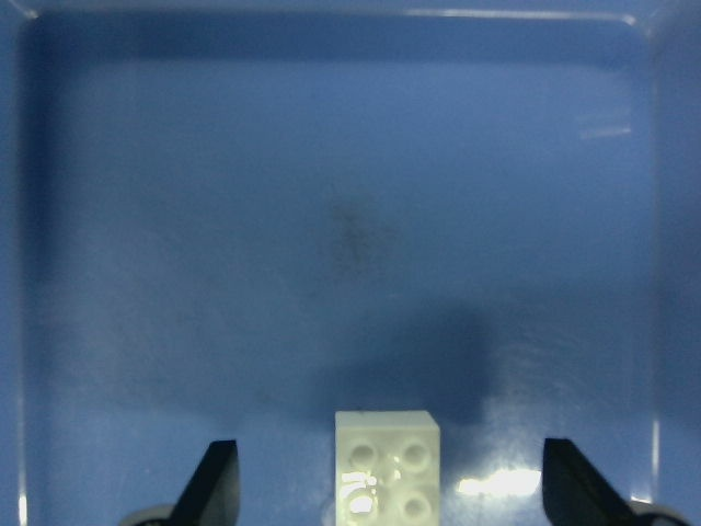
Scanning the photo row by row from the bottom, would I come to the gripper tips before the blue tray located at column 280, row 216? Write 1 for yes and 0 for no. 1.
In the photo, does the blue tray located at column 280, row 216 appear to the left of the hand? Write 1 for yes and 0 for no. 1
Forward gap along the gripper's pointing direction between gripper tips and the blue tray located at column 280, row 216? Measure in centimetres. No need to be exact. 2 centimetres.
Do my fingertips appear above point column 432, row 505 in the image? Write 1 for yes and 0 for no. 1.
